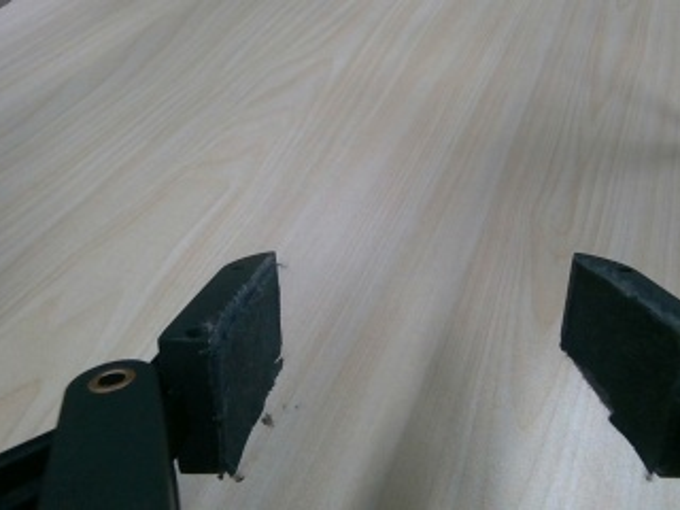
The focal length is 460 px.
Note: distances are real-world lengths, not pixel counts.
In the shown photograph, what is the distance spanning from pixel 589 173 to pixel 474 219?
0.074 metres

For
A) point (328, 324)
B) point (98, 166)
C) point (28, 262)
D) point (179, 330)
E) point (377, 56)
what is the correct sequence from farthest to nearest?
1. point (377, 56)
2. point (98, 166)
3. point (28, 262)
4. point (328, 324)
5. point (179, 330)

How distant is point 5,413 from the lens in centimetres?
17.3

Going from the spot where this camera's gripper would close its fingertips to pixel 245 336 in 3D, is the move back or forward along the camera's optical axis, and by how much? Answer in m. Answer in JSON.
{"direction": "back", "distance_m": 0.030}

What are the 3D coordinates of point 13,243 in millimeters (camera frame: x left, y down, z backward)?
(146, -5, -221)

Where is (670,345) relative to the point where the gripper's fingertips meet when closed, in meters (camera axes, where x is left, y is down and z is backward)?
(-0.032, 0.007, 0.044)

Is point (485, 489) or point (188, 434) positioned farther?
point (485, 489)

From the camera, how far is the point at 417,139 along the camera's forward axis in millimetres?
253

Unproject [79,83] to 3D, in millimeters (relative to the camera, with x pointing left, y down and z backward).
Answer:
(159, -105, -298)

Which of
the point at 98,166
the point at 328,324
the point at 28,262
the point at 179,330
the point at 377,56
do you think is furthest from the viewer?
the point at 377,56

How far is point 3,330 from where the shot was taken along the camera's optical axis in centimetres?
19.4

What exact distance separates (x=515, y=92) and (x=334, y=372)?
20.9 cm

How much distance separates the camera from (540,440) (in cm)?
15.4

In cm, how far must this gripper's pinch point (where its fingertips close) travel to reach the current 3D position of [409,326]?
7.5

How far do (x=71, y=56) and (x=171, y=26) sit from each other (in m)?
0.068

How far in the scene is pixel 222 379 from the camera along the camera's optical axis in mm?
72

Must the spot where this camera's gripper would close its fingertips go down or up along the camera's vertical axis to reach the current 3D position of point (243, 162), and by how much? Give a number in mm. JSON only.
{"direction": "up", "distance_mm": 56}

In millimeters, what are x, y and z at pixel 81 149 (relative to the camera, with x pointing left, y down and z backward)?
(137, -56, -259)

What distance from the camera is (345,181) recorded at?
0.235 meters

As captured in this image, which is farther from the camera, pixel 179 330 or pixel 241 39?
pixel 241 39

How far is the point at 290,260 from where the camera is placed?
207 millimetres

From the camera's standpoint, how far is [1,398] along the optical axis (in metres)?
0.177

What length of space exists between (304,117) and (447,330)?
153 mm

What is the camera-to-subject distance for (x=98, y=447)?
57mm

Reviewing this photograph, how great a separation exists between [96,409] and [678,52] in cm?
39.1
